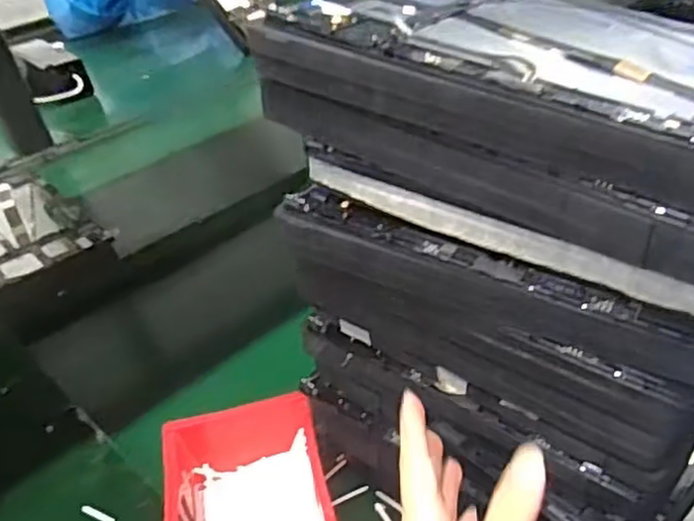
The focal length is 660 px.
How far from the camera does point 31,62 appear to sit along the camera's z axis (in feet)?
4.001

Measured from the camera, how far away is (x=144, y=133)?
130.2cm

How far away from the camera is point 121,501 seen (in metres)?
0.541

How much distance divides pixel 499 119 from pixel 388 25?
7.8cm

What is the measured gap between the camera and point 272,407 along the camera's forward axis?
0.557 m

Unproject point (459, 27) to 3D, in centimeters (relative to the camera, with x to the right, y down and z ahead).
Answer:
(5.6, -10.9, 33.0)

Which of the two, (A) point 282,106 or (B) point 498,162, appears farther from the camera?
(A) point 282,106

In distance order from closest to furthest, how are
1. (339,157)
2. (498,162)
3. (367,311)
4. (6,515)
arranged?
(498,162), (339,157), (367,311), (6,515)

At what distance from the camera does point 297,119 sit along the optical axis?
0.353 metres

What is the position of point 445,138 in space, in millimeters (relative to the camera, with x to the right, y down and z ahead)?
(44, -52, 297)

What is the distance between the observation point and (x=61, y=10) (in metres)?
1.389

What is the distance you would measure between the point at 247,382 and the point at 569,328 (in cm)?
42.7

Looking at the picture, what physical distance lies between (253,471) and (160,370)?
727mm

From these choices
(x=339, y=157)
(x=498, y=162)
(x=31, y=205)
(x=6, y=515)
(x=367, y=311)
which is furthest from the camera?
(x=31, y=205)

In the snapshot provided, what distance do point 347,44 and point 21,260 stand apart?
628 millimetres

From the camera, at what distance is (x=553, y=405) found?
32.5cm

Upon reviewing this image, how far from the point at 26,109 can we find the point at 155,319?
36.3 cm

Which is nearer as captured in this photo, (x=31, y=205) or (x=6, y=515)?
(x=6, y=515)

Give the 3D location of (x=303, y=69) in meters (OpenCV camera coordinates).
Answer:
(-0.016, -0.084, 0.326)

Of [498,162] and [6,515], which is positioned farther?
[6,515]

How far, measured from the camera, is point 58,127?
112.4 centimetres

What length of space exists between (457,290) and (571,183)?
0.085 metres

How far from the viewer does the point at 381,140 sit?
0.323 m
